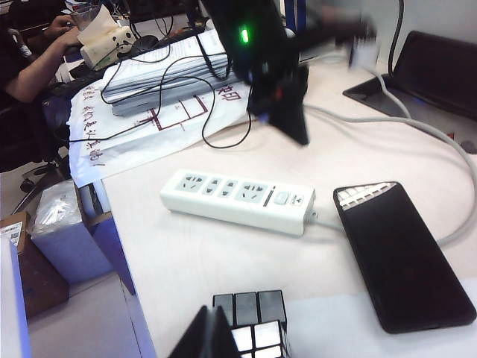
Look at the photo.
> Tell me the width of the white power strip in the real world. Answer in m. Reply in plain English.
I'd put it at 0.059 m.
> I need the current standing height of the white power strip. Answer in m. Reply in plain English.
I'd say 0.035 m.
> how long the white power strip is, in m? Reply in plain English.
0.197 m end to end.
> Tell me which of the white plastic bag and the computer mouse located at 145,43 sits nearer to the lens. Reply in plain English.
the computer mouse
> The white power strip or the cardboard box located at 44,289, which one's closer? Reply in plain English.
The white power strip is the nearer one.
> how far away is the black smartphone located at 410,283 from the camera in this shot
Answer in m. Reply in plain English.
0.312 m from the camera.
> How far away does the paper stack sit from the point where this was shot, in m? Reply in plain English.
Close to 0.655 m.
